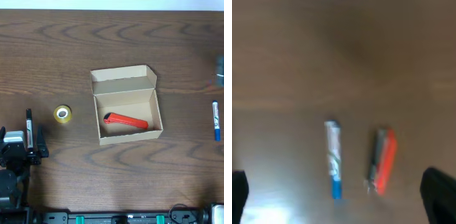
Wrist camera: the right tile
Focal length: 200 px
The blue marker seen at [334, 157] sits twenty-eight centimetres from the gripper's fingertips.
